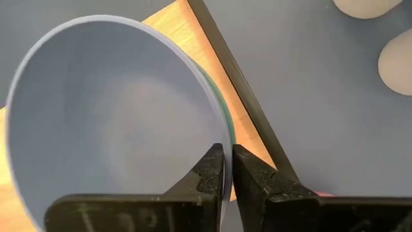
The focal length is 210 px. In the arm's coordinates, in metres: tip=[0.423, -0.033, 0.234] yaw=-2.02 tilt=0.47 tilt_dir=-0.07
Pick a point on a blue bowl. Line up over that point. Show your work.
Blue bowl: pixel (117, 122)
Where the gripper would land: (240, 138)
Gap right in the image ≈ -0.080 m
Gap up in the image ≈ 0.018 m
Image right, in the arm's axes = (cos(yaw), sin(yaw)) = (cos(-2.02), sin(-2.02)) = (-0.434, -0.901)
Image up, in the arm's axes = (-sin(yaw), cos(yaw)) = (0.901, -0.434)
Move = gap right * image right + gap up * image up = -0.080 * (-0.434, -0.901) + 0.018 * (0.901, -0.434) = (0.051, 0.064) m
Target = tip + move = (0.423, -0.033) + (0.051, 0.064) = (0.474, 0.031) m
Length of the move = sqrt(0.051^2 + 0.064^2) = 0.082 m
Lined up before moving (within 0.02 m)? 0.082 >= 0.02, so no
